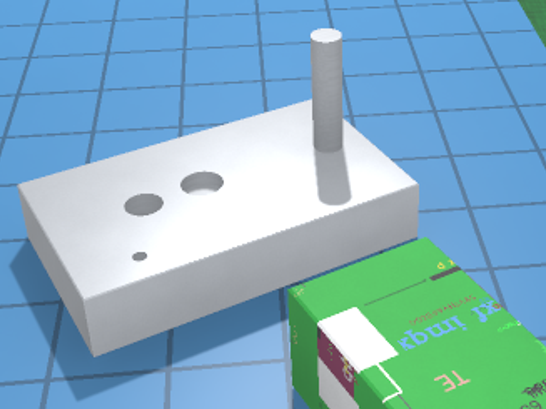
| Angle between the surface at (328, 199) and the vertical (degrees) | 90 |
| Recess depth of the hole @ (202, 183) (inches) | 0.2 |
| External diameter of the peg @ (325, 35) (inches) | 0.5 |
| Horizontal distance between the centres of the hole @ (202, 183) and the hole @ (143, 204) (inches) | 0.9 |
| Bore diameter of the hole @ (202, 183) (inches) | 0.6 |
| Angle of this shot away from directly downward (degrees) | 55 |
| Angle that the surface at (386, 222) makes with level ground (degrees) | 90 |
